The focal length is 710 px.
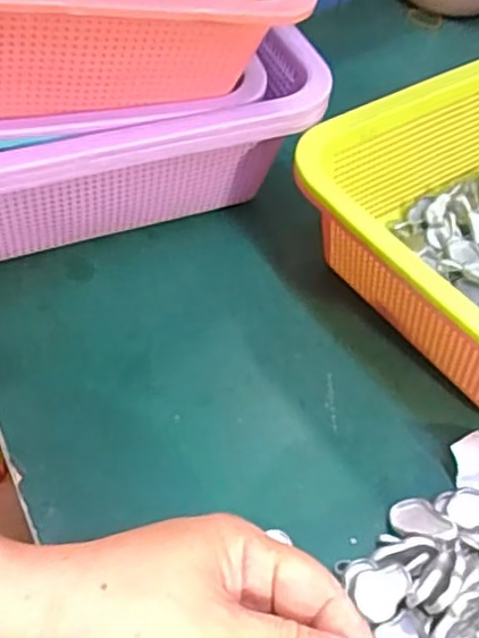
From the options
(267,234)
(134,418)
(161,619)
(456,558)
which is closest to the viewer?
(161,619)

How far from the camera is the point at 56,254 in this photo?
39.9 cm

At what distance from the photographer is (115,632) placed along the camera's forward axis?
200mm

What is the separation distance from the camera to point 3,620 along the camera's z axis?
0.673ft

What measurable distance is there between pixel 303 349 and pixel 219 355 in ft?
0.146

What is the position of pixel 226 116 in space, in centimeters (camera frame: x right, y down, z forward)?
(-0.6, -10.0, 34.7)

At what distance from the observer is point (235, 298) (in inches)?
15.25

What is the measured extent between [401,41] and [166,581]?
0.512 metres

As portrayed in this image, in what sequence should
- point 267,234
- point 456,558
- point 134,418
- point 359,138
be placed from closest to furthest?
point 456,558 → point 134,418 → point 359,138 → point 267,234

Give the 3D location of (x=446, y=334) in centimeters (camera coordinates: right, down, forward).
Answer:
(10.1, 0.8, 34.4)

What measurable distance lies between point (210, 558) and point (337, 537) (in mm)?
101

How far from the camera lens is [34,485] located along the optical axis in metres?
0.313

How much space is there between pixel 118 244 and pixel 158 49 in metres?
0.126

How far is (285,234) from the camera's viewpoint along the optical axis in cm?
42.1

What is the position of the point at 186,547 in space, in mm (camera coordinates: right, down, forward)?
(-16, 71, 223)

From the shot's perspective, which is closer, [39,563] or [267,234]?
[39,563]

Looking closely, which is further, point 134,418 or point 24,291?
point 24,291

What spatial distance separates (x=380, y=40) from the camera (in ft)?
1.958

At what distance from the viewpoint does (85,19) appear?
0.289 metres

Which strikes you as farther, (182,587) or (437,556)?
(437,556)

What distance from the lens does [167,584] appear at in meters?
0.211

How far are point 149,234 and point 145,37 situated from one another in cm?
13.0
